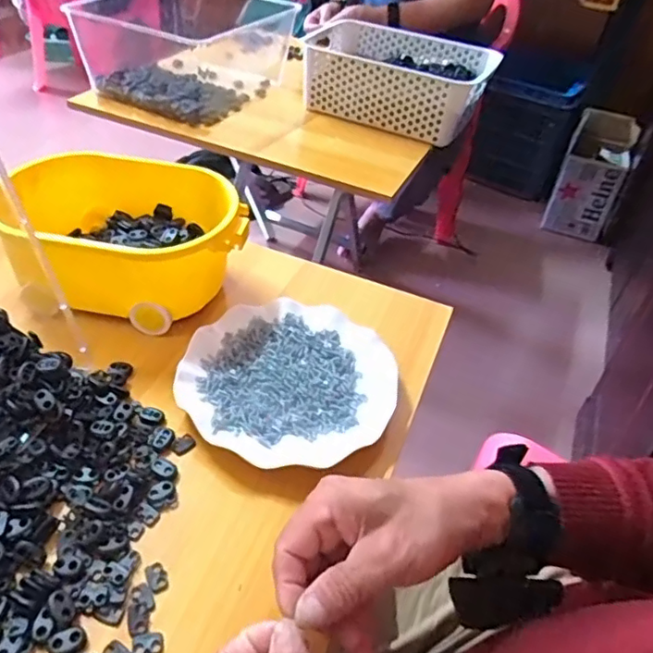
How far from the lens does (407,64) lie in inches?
42.02

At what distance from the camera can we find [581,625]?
0.342 meters

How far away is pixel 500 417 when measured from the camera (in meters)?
1.264

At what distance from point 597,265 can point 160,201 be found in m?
1.465

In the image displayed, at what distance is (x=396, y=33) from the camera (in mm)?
1037

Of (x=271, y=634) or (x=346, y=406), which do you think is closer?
(x=271, y=634)

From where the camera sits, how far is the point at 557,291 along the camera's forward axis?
1.630 m

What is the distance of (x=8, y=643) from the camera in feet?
1.142

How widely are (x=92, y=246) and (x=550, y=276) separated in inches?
57.13

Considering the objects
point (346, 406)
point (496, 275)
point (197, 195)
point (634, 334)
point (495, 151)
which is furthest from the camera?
point (495, 151)

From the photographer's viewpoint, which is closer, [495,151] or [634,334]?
[634,334]

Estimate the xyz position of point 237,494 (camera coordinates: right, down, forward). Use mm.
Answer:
(-69, 125, 445)

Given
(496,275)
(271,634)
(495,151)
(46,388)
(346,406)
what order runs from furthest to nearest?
1. (495,151)
2. (496,275)
3. (346,406)
4. (46,388)
5. (271,634)

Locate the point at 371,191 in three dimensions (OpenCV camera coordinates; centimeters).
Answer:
(6.2, -19.5, 82.6)

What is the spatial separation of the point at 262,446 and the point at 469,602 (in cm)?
17.5

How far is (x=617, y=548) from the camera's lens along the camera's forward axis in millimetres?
389

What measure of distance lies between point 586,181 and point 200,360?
1499mm

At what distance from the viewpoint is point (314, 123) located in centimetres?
98.4

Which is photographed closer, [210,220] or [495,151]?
[210,220]

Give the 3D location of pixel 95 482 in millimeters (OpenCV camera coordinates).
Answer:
(-173, 115, 430)

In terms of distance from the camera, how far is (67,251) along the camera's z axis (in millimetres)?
485

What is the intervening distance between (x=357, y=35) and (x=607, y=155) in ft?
3.232

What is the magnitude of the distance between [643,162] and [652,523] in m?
1.415
